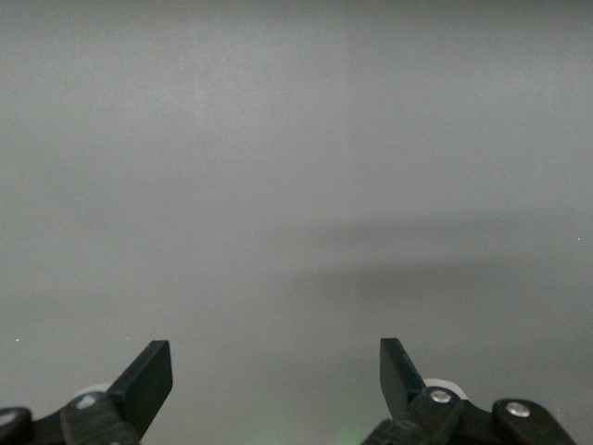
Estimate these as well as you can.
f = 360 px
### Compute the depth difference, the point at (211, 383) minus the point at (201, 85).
The depth offset of the point at (211, 383) relative to the point at (201, 85) is 0.112m.

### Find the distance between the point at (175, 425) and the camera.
The image puts the point at (175, 425) at a depth of 0.642m.

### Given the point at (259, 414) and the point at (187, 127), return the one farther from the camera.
In this photo, of the point at (259, 414) and the point at (187, 127), the more distant one is the point at (259, 414).

